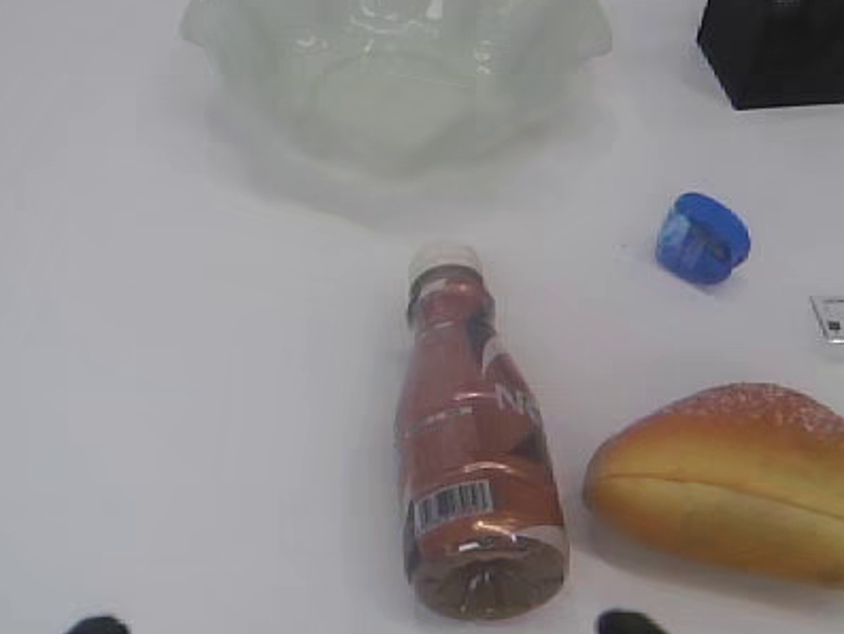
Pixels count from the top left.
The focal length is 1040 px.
Operator: Could you tell me the width of the bottle?
Robot: About 55mm.
Operator: So how far away from us is the bottle in this picture?
Robot: About 358mm.
